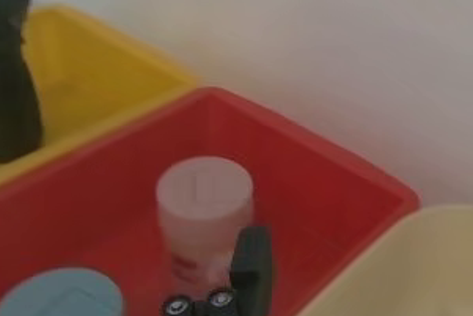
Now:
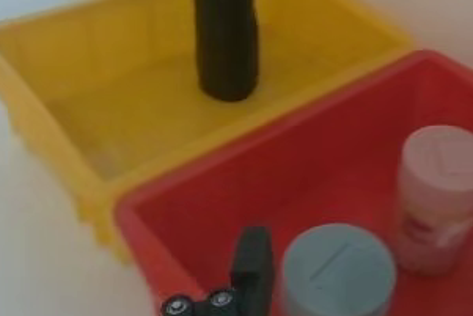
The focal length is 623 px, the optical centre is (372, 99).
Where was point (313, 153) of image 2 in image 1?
[83, 203]
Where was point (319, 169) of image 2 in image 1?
[96, 219]
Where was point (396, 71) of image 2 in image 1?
[173, 110]
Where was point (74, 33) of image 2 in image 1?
out of view
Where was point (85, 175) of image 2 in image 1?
out of view
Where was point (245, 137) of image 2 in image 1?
out of view
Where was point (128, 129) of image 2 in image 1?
out of view
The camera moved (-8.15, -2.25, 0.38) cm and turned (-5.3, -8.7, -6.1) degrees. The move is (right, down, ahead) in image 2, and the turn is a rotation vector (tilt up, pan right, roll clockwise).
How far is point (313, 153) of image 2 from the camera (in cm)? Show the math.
Match in image 1: (83, 203)
Lens distortion: small
With the camera's turn undone = (83, 203) rotated by (5.3, 8.7, 6.1) degrees = (187, 116)
Shift in x = 187 - 313 = -126 px
Pixels from centre = 187 - 372 = -185 px
Depth = (focal length * move right - pixels from centre * move ahead) / shift = (623 * (-8.15) - (-185) * 0.38) / (-126) = (-5077.45 - (-70.3)) / (-126) = -5007.15 / (-126) = 39.7 cm
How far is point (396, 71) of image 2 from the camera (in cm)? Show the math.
Match in image 1: (173, 110)
Lens distortion: small
With the camera's turn undone = (173, 110) rotated by (5.3, 8.7, 6.1) degrees = (275, 37)
Shift in x = 275 - 396 = -121 px
Pixels from centre = 275 - 372 = -97 px
Depth = (focal length * move right - pixels from centre * move ahead) / shift = (623 * (-8.15) - (-97) * 0.38) / (-121) = (-5077.45 - (-36.86)) / (-121) = -5040.59 / (-121) = 41.7 cm
